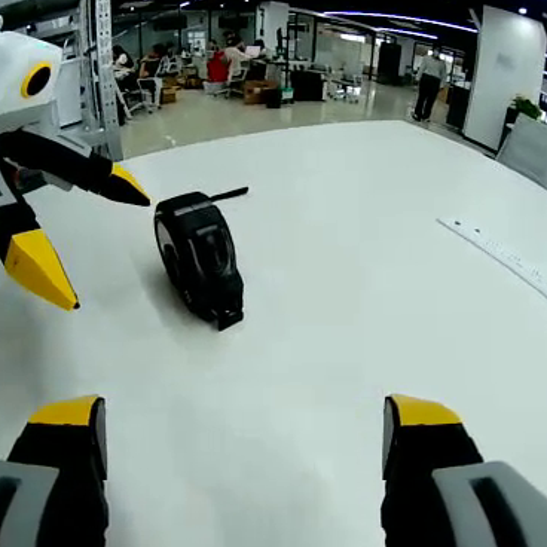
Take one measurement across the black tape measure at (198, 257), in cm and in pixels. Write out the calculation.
Real span ≈ 9.7 cm
Edges: (196, 316), (201, 194)
Span in the image = √((201 - 196)² + (316 - 194)²) = 122 px
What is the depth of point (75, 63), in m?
0.827
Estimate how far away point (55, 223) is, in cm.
36.9
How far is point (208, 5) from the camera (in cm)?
484.4
